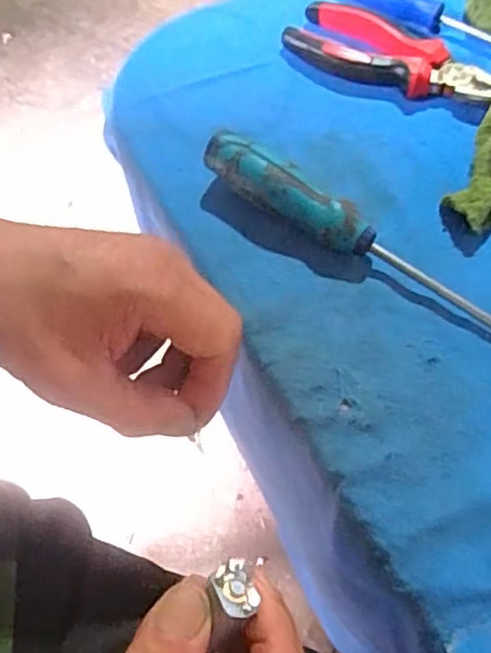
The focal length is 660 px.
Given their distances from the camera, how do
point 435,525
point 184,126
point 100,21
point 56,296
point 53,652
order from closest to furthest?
point 56,296
point 435,525
point 53,652
point 184,126
point 100,21

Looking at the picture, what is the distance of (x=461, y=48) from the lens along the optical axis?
47.0 cm

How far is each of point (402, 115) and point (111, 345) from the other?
26.6cm

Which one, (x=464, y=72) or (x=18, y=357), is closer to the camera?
(x=18, y=357)

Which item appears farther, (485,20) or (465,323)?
(485,20)

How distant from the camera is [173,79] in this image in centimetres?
45.6

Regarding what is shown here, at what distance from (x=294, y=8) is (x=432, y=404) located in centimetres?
30.9

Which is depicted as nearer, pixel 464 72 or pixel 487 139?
pixel 487 139

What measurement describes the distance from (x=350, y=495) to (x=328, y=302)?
0.11 metres

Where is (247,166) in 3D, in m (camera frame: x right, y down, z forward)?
(0.002, -0.089, 0.379)

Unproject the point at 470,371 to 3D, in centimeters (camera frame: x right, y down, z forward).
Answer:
(11.9, 2.4, 34.0)

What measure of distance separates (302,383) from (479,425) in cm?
9.2

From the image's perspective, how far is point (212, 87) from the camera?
45.3cm

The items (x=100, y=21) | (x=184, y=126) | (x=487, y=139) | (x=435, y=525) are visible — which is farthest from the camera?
(x=100, y=21)

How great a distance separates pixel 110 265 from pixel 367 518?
0.534 feet

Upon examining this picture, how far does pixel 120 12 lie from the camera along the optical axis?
1489mm

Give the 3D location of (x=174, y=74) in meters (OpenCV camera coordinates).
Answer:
(-0.046, -0.168, 0.460)

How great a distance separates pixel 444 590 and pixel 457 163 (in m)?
0.26

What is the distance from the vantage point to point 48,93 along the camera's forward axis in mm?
1377

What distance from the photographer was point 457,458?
1.032 feet

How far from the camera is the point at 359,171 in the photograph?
0.41 meters

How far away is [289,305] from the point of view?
364 millimetres

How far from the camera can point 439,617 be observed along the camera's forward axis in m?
0.28
